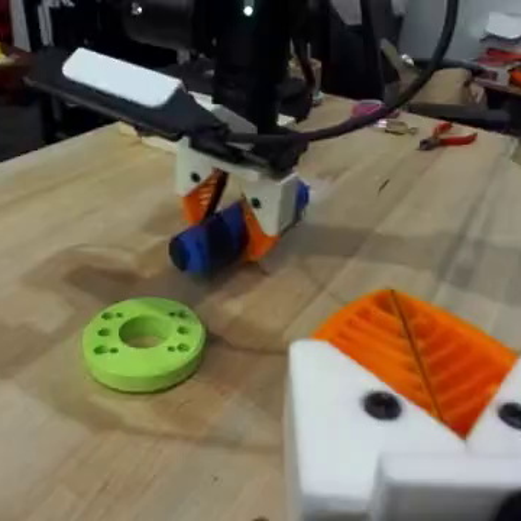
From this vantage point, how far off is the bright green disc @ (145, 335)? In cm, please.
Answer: 40.8 cm
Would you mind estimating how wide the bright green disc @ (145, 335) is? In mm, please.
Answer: 84 mm
